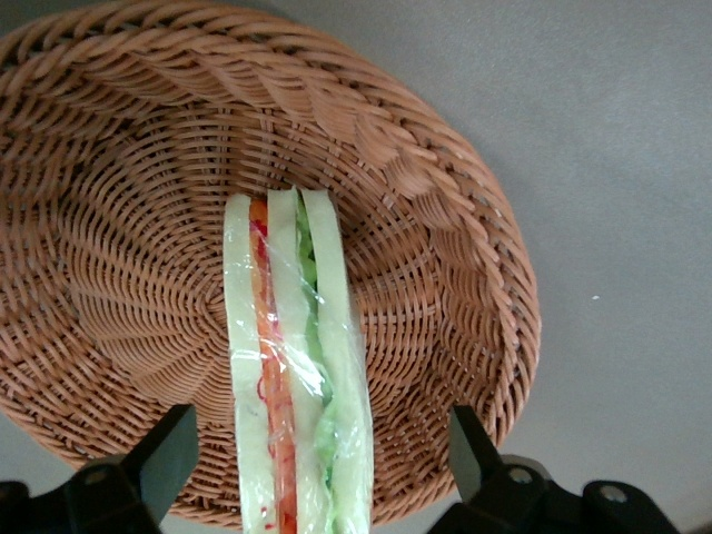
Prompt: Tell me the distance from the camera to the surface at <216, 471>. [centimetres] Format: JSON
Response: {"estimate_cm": 28.8}

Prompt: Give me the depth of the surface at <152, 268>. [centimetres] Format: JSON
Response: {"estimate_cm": 23.4}

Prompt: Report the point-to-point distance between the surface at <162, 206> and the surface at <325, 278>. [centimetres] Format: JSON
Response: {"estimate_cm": 10.1}

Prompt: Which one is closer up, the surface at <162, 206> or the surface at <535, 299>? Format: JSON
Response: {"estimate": "surface at <535, 299>"}

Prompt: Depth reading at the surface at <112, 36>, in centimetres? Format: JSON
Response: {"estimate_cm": 14.4}

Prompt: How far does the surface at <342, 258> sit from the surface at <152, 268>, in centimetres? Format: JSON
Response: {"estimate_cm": 11.9}

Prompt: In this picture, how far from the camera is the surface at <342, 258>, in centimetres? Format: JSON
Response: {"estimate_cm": 18.0}

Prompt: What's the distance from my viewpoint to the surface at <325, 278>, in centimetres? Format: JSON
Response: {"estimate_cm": 17.7}

